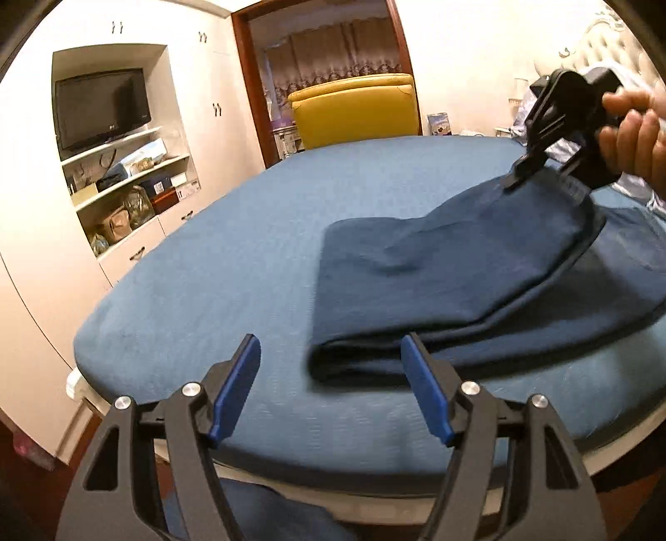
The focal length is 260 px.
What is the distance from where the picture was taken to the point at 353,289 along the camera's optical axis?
0.667ft

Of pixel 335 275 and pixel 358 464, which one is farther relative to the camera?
pixel 335 275

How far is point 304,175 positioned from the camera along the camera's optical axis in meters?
0.713

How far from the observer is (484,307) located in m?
0.147

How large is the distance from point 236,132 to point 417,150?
80.77 inches

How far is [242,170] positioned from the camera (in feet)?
7.478

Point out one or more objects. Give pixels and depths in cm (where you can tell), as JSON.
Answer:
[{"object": "blue quilted bed", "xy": [233, 258], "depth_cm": 32.6}, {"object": "tufted cream headboard", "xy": [604, 46]}, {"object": "wood-framed doorway", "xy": [250, 83], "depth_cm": 209.6}, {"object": "flat television", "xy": [102, 107]}, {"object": "yellow armchair", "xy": [354, 110], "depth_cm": 148.9}]

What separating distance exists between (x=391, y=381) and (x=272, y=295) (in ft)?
0.462

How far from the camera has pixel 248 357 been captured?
9.6 cm

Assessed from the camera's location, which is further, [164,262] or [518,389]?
[164,262]

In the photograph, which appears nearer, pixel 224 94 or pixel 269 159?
pixel 224 94

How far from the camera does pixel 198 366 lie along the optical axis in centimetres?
17.7

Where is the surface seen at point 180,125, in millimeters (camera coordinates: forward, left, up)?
(1494, 1188, 1153)

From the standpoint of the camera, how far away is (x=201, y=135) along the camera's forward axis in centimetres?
170.2

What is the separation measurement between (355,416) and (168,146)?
228.2 centimetres

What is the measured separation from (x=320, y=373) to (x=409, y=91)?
5.995ft

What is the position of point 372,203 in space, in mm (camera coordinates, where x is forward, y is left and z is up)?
(397, -63, 111)

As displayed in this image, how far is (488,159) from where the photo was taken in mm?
612
